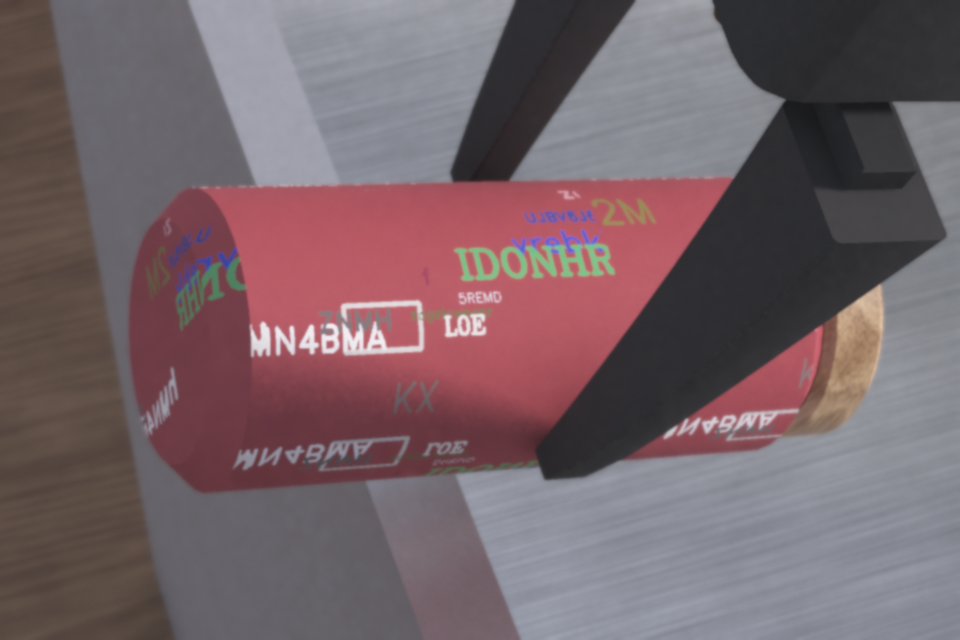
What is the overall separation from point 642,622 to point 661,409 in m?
0.25

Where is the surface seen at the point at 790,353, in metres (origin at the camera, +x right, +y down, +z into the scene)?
(0.065, 0.007, 0.518)

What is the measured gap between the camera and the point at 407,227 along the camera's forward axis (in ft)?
1.60

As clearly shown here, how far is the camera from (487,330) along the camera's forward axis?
0.49m

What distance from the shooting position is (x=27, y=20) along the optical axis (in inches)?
74.21

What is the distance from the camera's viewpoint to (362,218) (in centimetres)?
48.5

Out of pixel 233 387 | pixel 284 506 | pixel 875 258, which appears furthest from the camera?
pixel 284 506

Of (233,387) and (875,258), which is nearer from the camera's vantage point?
(875,258)

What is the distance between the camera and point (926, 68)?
0.39 meters

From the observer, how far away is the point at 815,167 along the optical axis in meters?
0.40

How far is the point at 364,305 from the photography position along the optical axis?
1.557ft

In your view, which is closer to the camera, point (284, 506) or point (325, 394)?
point (325, 394)

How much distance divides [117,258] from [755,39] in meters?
0.82

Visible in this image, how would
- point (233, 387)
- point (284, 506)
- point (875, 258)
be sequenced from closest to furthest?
point (875, 258)
point (233, 387)
point (284, 506)

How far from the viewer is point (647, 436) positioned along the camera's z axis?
0.48m

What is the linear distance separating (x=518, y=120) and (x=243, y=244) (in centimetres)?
7.1

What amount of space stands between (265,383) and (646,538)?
27.0 centimetres

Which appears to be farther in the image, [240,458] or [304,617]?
[304,617]

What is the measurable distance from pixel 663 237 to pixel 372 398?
74 millimetres

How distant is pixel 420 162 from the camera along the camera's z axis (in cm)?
80.3

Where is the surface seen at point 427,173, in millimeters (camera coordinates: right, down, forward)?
(-17, -47, 800)

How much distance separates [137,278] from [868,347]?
15.5 centimetres

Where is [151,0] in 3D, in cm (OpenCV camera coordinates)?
(-9.9, -9.6, 74.4)
